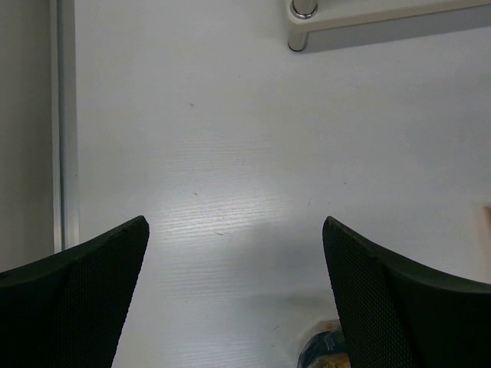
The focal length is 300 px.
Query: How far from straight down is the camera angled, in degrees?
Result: 8 degrees
